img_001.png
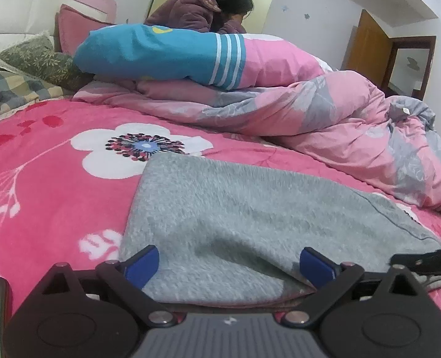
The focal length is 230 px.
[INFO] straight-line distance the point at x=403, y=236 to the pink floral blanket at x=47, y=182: 0.50 m.
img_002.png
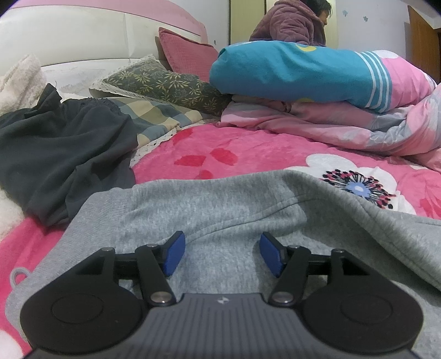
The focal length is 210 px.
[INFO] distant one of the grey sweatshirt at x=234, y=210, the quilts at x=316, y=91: The quilts.
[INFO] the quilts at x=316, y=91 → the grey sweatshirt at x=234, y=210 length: 0.38 m.
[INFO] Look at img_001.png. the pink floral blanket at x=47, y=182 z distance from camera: 0.21 m.
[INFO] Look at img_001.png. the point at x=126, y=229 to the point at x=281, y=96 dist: 0.49 m.
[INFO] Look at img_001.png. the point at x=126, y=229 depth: 0.16 m.
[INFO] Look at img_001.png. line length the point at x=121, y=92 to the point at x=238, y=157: 0.37 m.
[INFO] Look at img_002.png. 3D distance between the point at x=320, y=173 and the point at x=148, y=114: 0.37 m.
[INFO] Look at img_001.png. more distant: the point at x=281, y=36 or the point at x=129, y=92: The point at x=281, y=36.
